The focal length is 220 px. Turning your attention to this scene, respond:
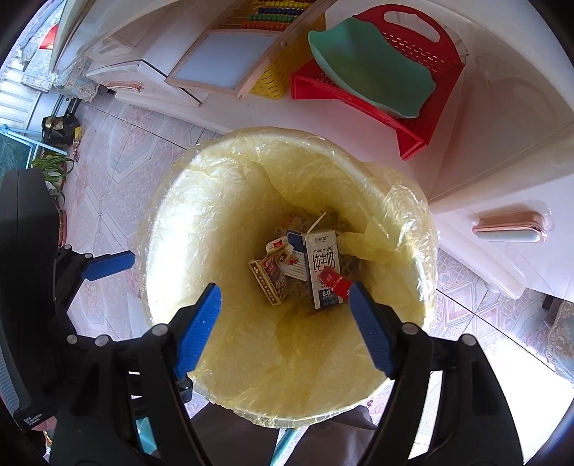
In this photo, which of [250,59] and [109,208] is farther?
[109,208]

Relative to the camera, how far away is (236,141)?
15.5 centimetres

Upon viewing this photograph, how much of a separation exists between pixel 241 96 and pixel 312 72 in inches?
4.22

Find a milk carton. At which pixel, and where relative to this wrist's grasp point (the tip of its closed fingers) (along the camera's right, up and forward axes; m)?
(318, 267), offset (0.051, -0.024, 0.230)

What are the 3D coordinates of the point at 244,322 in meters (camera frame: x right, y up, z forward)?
(-0.057, -0.123, 0.271)

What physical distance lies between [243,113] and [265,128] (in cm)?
27.2

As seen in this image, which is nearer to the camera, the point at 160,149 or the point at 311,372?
the point at 311,372

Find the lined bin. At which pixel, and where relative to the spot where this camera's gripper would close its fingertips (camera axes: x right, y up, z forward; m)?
[287,405], offset (-0.001, -0.125, 0.026)

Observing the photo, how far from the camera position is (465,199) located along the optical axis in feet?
0.537

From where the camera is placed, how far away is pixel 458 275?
0.346 metres

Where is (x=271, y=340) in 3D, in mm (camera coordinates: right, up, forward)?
(-19, -135, 247)

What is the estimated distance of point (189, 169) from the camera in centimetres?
17.3

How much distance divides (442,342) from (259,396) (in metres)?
0.175

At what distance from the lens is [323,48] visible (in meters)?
0.250

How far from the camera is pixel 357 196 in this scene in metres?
0.152

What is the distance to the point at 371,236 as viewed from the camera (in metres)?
0.138

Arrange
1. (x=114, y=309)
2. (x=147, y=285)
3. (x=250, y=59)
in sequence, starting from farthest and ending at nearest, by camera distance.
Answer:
(x=114, y=309), (x=250, y=59), (x=147, y=285)

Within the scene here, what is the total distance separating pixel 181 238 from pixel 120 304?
71.6cm

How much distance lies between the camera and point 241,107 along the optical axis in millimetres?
372
